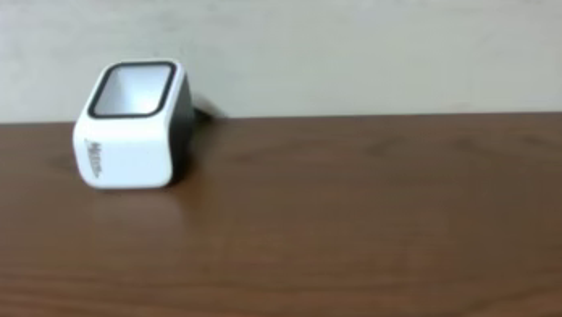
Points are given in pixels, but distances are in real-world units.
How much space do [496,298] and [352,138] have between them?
268 millimetres

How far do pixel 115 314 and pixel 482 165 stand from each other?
33.4cm

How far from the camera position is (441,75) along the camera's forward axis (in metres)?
0.565

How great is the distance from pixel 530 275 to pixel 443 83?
286 millimetres

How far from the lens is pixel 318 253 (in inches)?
15.28

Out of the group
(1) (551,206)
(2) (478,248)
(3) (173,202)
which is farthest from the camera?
(3) (173,202)

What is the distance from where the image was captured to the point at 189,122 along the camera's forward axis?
0.573 metres

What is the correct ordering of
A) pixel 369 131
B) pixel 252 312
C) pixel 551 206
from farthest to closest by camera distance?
pixel 369 131
pixel 551 206
pixel 252 312

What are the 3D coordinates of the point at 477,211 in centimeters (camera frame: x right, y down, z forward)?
(16.0, 4.2, 41.0)

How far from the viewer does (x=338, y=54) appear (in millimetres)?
575

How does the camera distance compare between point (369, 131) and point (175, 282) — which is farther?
point (369, 131)

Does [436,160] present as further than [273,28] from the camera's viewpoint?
No

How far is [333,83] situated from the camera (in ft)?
1.937

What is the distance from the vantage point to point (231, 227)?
1.414ft

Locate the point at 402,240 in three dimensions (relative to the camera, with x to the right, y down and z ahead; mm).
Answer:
(93, 62, 387)

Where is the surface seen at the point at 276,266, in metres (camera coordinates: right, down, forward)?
(-0.002, 0.078, 0.381)

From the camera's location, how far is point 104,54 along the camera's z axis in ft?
2.030

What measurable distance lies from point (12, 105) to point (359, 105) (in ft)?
1.353

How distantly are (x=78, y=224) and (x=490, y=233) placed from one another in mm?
338

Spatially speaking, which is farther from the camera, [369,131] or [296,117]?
[296,117]

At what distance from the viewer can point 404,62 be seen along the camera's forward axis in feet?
1.856

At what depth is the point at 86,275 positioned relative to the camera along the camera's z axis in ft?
1.303

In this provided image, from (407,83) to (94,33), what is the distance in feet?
1.135
